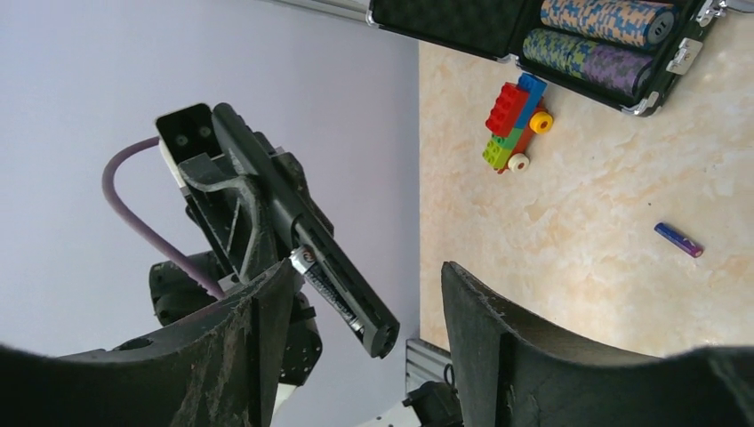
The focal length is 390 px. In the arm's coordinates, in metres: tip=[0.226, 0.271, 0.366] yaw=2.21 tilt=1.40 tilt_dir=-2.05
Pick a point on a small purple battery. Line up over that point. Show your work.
Small purple battery: pixel (689, 246)
Where the gripper would land: (366, 269)
Error right in the image ≈ -0.074 m (measured in the arm's xy plane; from this camera angle, the point appears right of the landing spot)
Error up in the image ≈ 0.038 m
Image right, in the arm's axes = (cos(yaw), sin(yaw)) = (cos(2.21), sin(2.21)) = (-0.597, 0.803)
Image up, in the arm's axes = (-sin(yaw), cos(yaw)) = (-0.803, -0.597)
Move = error right * image right + error up * image up = -0.074 * (-0.597, 0.803) + 0.038 * (-0.803, -0.597) = (0.014, -0.082) m
Target = tip + move = (0.226, 0.271) + (0.014, -0.082) = (0.240, 0.189) m
Length of the move = sqrt(0.014^2 + (-0.082)^2) = 0.083 m
Lined up before the move (within 0.02 m)? 0.083 >= 0.02, so no
